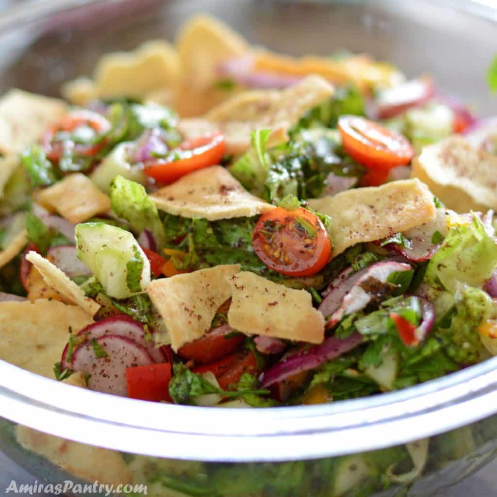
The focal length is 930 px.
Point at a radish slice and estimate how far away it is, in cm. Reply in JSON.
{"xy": [122, 331], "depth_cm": 29.2}
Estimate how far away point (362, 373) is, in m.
0.275
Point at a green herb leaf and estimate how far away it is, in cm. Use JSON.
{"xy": [135, 271], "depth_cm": 29.1}
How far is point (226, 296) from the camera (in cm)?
29.4
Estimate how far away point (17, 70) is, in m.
0.470
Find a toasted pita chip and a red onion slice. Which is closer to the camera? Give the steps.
Toasted pita chip: at (260, 112), depth ≈ 37.0 cm
Red onion slice: at (310, 358), depth ≈ 27.7 cm
Compare the depths: 27.7 < 37.0
Answer: red onion slice
